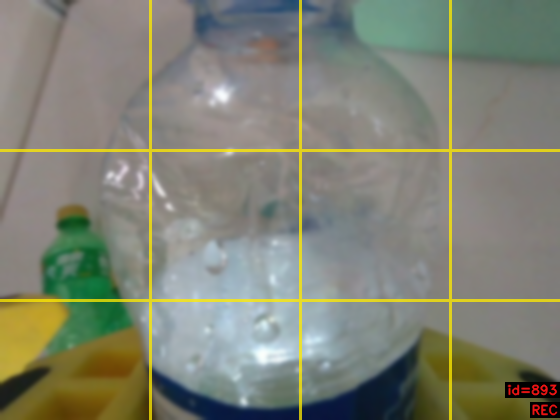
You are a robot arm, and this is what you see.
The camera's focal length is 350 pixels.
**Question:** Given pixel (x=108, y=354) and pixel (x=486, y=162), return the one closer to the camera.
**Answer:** Pixel (x=108, y=354)

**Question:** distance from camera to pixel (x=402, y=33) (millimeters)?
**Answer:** 236 millimeters

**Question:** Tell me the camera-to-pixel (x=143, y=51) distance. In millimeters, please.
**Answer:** 431 millimeters

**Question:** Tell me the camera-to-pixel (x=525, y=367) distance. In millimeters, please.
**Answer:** 66 millimeters

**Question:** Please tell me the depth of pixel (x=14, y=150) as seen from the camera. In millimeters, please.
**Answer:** 559 millimeters

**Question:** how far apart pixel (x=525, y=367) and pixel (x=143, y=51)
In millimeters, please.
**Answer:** 484 millimeters

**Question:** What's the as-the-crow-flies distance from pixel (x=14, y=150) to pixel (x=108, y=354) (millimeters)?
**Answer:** 642 millimeters

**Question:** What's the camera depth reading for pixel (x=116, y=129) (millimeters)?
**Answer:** 410 millimeters

